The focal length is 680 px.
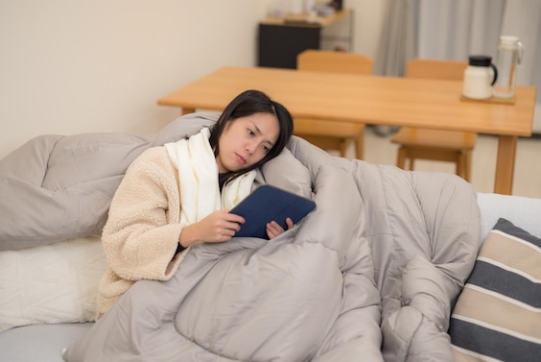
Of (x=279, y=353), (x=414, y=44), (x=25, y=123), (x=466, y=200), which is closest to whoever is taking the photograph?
(x=279, y=353)

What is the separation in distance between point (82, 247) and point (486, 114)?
175 centimetres

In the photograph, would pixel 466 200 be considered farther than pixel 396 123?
No

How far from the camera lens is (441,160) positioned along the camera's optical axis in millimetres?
3350

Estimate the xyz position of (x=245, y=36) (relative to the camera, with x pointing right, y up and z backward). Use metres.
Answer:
(-0.17, 0.96, -4.50)

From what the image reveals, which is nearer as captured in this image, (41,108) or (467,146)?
(41,108)

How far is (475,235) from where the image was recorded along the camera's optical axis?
6.25 ft

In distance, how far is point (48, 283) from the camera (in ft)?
6.37

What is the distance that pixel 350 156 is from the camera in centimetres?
439

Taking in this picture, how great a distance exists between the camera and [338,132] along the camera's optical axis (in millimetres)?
3508

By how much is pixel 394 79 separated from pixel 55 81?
5.53 ft

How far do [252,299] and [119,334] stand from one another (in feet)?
1.11

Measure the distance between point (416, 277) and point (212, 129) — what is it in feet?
2.46

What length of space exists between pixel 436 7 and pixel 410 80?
62.7 inches

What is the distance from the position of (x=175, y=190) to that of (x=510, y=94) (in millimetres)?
1832

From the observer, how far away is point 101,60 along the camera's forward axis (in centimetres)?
294

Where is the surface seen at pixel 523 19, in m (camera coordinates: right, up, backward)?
(1.68, 1.07, -4.49)

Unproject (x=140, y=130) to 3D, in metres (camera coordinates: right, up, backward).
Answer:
(-0.65, 0.25, -3.36)

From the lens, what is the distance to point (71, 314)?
194cm

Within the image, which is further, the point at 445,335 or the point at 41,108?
the point at 41,108

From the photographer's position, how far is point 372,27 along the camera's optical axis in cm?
505

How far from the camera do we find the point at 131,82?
10.5ft

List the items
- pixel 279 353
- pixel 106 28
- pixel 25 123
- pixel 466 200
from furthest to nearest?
pixel 106 28
pixel 25 123
pixel 466 200
pixel 279 353
